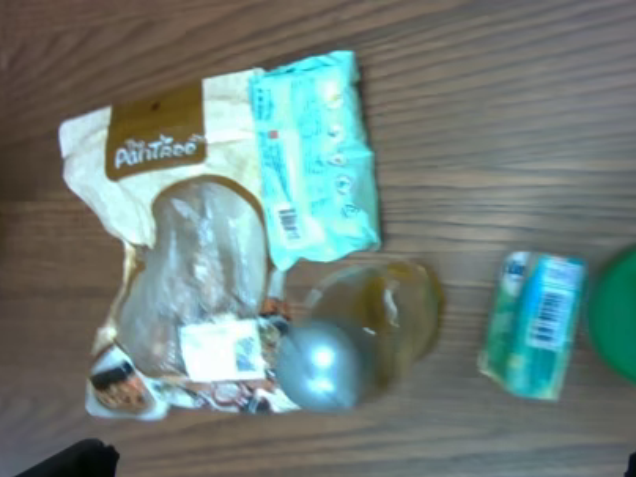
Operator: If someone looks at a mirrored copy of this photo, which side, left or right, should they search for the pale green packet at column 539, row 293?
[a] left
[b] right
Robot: [a]
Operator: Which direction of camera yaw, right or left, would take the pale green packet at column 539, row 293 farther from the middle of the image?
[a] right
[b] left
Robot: [b]
